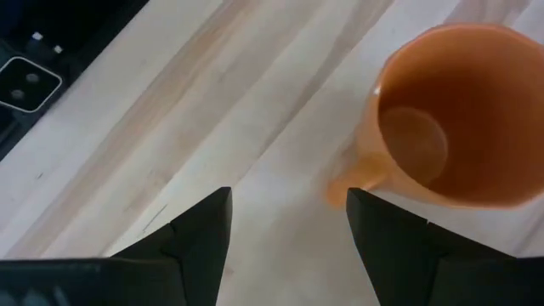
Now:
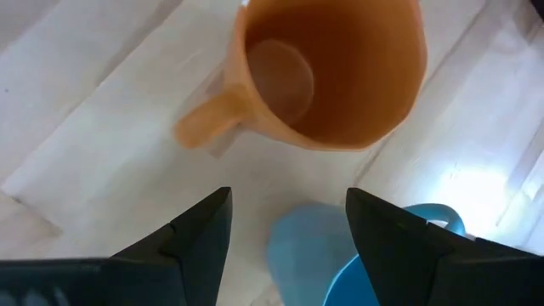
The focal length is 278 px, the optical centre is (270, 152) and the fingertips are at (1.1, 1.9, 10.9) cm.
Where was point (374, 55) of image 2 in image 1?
[515, 113]
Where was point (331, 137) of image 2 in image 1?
[474, 196]
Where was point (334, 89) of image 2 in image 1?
[472, 149]
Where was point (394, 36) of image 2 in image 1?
[538, 93]
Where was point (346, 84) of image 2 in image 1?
[485, 144]
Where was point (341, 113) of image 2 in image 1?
[482, 172]
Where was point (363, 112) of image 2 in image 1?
[509, 170]
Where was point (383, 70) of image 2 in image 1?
[529, 127]
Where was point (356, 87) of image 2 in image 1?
[498, 145]
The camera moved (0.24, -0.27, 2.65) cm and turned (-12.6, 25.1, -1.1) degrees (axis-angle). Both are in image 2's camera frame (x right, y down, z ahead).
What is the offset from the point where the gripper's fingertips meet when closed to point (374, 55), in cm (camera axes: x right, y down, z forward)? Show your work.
Match in image 1: (515, 113)
Lens distortion: small, but there's too little parallax to triangulate reliably
Depth by eye ≈ 14.4 cm
Right of the camera = (x - centre x) * depth / focal length = (374 - 270) * 14.4 / 278 = 5.4 cm
Down from the camera = (y - centre y) * depth / focal length = (55 - 152) * 14.4 / 278 = -5.0 cm
From the fingertips = (right, down, depth) - fingertips = (5.4, -5.0, 14.4) - (1.1, 1.9, 10.9) = (4.3, -6.9, 3.5) cm
Between the fingers? no
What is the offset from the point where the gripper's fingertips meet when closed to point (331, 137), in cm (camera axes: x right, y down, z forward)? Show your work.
Match in image 1: (474, 196)
Lens distortion: small
Corrected for the turn = (474, 196) rotated by (12.6, -25.1, 1.1) degrees = (323, 133)
Shift in x = 323 - 331 = -8 px, too small to triangulate
Depth by eye ≈ 14.0 cm
Right of the camera = (x - centre x) * depth / focal length = (331 - 270) * 14.0 / 278 = 3.1 cm
Down from the camera = (y - centre y) * depth / focal length = (137 - 152) * 14.0 / 278 = -0.8 cm
From the fingertips = (right, down, depth) - fingertips = (3.1, -0.8, 14.0) - (1.1, 1.9, 10.9) = (2.0, -2.7, 3.1) cm
Between the fingers? no
